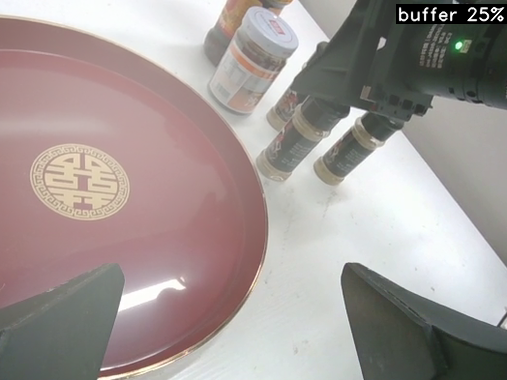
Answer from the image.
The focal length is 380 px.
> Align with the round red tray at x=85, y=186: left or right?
left
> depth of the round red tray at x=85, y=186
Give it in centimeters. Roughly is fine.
28
